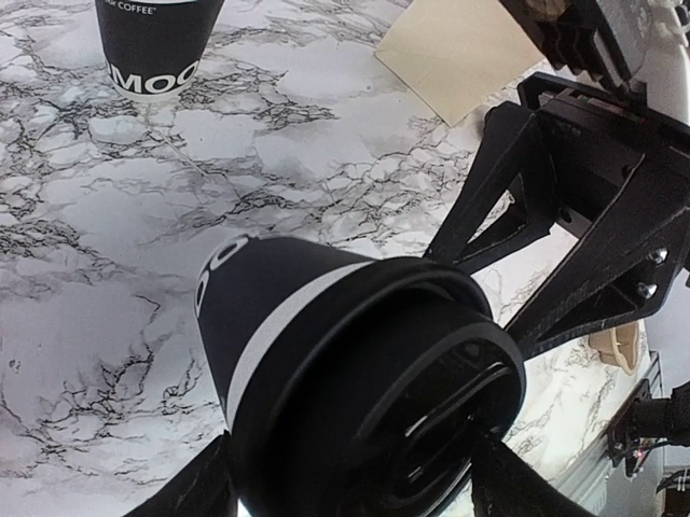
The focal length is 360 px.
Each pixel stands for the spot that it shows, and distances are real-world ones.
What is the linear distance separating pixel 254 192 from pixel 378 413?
18.7 cm

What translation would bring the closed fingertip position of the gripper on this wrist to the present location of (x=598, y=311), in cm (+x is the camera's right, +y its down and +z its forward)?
(8.9, -3.6, 1.9)

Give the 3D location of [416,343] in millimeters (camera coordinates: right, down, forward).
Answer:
(13, 16, 73)

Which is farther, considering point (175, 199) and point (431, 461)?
point (175, 199)

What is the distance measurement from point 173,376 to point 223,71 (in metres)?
0.21

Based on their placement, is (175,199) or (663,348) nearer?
(175,199)

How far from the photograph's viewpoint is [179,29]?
5.80 inches

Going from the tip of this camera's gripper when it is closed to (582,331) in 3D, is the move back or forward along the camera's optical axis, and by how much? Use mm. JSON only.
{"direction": "forward", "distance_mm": 19}

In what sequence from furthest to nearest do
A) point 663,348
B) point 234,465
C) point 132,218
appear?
point 663,348 > point 132,218 > point 234,465

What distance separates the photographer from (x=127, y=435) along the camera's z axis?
154 mm

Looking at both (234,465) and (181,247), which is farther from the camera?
(181,247)

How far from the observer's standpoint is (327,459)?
67 millimetres

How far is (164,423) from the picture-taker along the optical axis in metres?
0.17

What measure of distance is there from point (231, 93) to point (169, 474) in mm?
250

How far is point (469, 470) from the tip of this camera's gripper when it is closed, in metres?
0.04

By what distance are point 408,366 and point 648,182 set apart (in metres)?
0.09

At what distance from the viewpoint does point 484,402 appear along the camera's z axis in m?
0.10

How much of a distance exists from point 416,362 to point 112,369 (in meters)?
0.17

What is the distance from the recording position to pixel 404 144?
0.987 ft

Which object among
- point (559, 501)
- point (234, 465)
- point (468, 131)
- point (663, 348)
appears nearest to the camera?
point (559, 501)

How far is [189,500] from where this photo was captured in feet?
0.20

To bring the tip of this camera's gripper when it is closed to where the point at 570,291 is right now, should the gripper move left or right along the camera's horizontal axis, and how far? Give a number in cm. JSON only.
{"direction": "right", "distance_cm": 6.2}

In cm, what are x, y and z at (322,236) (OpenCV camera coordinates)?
(-1.9, -2.0, 24.1)

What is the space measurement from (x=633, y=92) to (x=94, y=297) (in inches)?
10.72

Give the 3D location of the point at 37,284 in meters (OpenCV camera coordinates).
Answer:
(-0.172, 0.010, 0.147)

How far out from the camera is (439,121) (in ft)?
1.10

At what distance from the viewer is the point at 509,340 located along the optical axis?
0.09 meters
